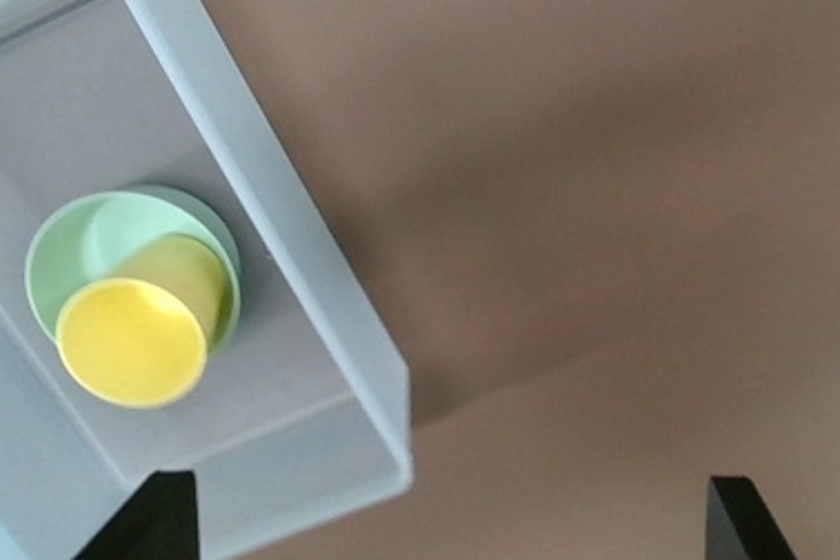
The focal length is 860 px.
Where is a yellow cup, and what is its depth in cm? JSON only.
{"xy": [136, 332], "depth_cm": 42.9}
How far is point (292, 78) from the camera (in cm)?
50.4
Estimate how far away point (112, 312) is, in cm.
42.6
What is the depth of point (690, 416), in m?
0.584
